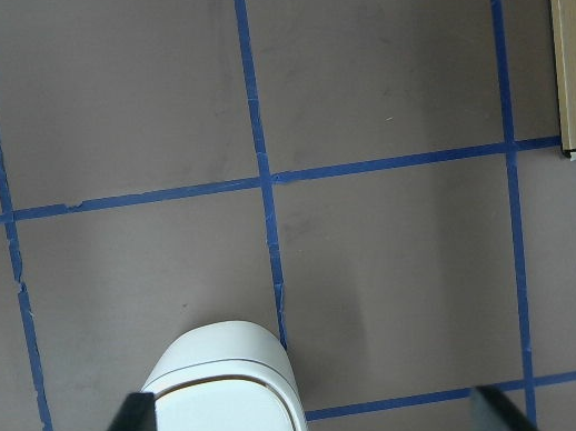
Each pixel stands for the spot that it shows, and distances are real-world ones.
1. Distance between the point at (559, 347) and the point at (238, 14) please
Around 45.2cm
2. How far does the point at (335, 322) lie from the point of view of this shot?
Around 50.6cm
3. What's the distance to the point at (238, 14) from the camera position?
Around 46.7cm
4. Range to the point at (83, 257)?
Around 48.3cm
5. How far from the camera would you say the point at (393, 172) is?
Around 49.3cm
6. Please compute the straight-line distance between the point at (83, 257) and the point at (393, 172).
Around 30.5cm
